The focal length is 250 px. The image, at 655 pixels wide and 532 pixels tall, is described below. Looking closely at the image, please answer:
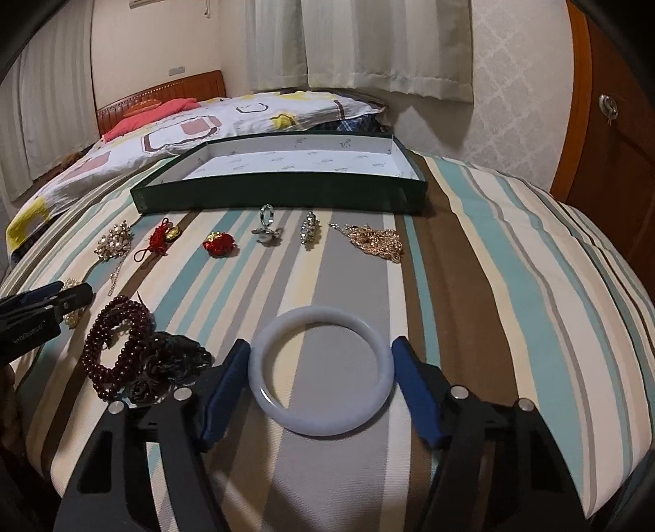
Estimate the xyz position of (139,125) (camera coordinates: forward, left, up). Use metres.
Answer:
(1.340, 1.459, 1.257)

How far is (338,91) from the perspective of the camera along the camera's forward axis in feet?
3.08

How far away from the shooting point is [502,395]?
3.80 inches

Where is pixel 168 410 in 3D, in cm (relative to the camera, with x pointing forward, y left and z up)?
(6.2, 4.8, -4.2)

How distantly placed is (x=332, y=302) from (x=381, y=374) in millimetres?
55

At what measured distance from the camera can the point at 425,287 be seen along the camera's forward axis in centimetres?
15.4

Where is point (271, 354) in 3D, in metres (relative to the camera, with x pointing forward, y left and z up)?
(0.124, 0.025, -0.038)

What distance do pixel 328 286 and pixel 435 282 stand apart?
73 millimetres

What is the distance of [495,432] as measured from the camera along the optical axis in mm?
55

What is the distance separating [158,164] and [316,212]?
478mm

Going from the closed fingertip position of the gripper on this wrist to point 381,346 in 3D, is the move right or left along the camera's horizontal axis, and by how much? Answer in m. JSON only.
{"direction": "right", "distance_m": 0.030}

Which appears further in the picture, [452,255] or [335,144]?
[335,144]

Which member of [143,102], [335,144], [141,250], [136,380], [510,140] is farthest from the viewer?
[143,102]

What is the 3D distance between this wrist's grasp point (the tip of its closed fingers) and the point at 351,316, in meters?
0.02

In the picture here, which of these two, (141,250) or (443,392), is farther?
(141,250)

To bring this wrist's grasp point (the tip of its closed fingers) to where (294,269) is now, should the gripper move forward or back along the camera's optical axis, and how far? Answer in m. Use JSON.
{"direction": "forward", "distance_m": 0.041}

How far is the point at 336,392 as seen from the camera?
10.9 centimetres

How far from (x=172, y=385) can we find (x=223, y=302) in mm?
62

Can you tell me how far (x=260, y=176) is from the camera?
0.21 m

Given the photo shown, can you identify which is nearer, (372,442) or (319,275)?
(372,442)

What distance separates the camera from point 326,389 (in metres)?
0.11

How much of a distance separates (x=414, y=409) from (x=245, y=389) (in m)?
0.08

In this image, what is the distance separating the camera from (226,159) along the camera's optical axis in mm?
371

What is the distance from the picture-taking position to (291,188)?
0.22 metres

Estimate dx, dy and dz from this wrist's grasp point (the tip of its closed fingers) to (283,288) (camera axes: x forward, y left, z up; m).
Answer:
(0.029, 0.024, 0.032)

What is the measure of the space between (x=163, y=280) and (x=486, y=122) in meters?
0.94

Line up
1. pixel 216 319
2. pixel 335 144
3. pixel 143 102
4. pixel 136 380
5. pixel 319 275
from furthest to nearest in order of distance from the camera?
1. pixel 143 102
2. pixel 335 144
3. pixel 319 275
4. pixel 216 319
5. pixel 136 380
